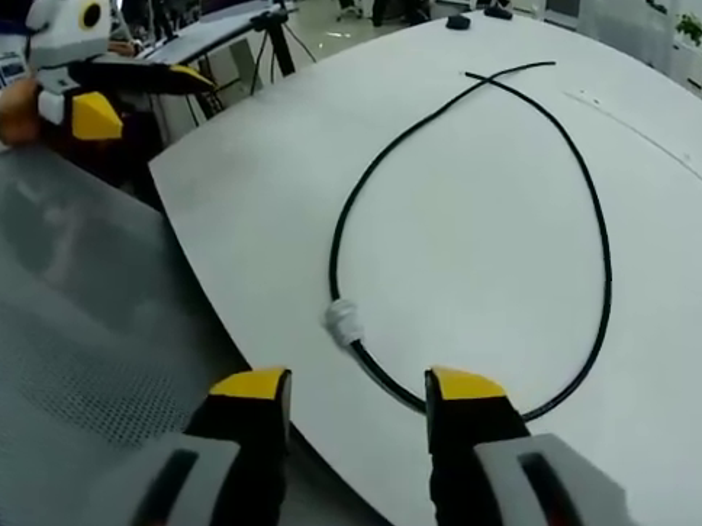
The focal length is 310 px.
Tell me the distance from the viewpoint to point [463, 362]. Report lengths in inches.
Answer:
7.5 in
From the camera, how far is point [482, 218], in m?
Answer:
0.253 m
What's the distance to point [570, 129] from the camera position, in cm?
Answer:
30.0 cm
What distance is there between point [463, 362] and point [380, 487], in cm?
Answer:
10.1 cm
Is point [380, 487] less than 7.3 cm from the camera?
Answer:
no
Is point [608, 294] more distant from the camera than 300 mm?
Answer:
no
